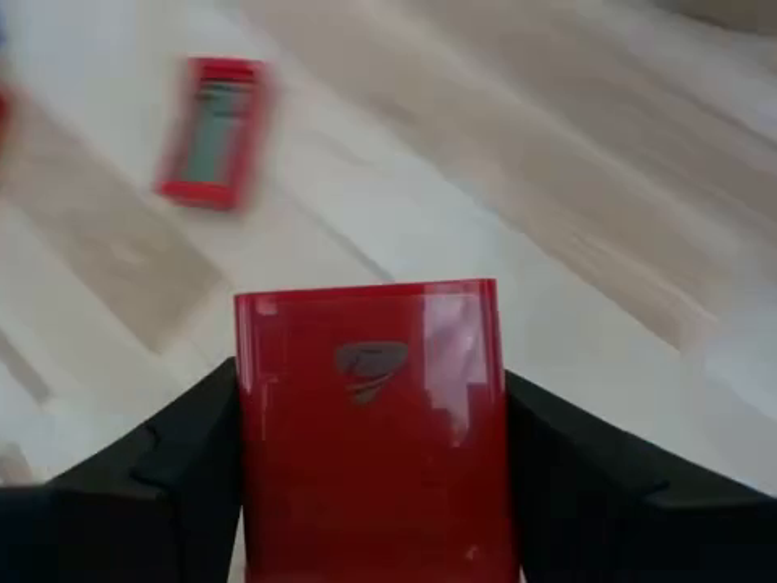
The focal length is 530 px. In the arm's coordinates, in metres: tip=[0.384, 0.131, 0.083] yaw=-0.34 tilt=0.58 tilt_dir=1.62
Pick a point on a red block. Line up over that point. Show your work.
Red block: pixel (376, 429)
Where the gripper would land: (368, 383)
Offset right in the picture: about 0.005 m
Offset up in the picture: about -0.008 m
Picture right, in the arm's axes = (cos(yaw), sin(yaw)) = (cos(-0.34), sin(-0.34)) = (0.943, -0.333)
Picture up, in the arm's axes = (-sin(yaw), cos(yaw)) = (0.333, 0.943)
Move = offset right * picture right + offset up * picture up = 0.005 * (0.943, -0.333) + (-0.008) * (0.333, 0.943) = (0.002, -0.009) m
Target = tip + move = (0.384, 0.131) + (0.002, -0.009) = (0.386, 0.122) m
Distance to move = sqrt(0.002^2 + (-0.009)^2) = 0.009 m
Lined up before moving (within 0.02 m)? 0.009 < 0.02, so yes
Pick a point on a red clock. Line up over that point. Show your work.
Red clock: pixel (211, 133)
Where the gripper would land: (368, 383)
Offset right in the picture: about -0.079 m
Offset up in the picture: about 0.106 m
Picture right, in the arm's axes = (cos(yaw), sin(yaw)) = (cos(-0.34), sin(-0.34)) = (0.943, -0.333)
Picture up, in the arm's axes = (-sin(yaw), cos(yaw)) = (0.333, 0.943)
Move = offset right * picture right + offset up * picture up = -0.079 * (0.943, -0.333) + 0.106 * (0.333, 0.943) = (-0.039, 0.126) m
Target = tip + move = (0.384, 0.131) + (-0.039, 0.126) = (0.345, 0.257) m
Distance to move = sqrt((-0.039)^2 + 0.126^2) = 0.132 m
Lined up before moving (within 0.02 m)? 0.132 >= 0.02, so no
